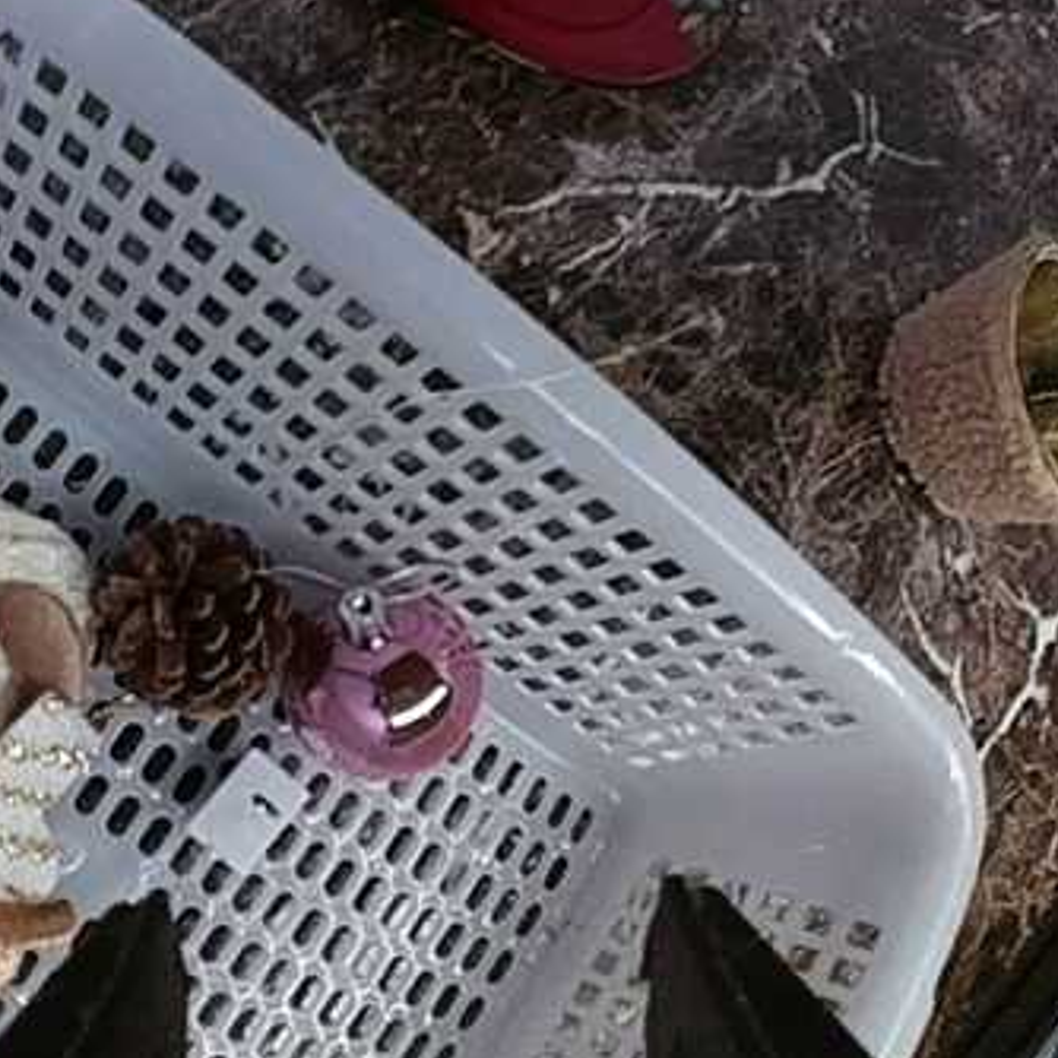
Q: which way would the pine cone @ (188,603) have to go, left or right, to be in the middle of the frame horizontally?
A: Right
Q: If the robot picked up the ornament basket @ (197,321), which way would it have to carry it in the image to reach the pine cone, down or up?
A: Down
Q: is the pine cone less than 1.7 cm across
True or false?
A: False
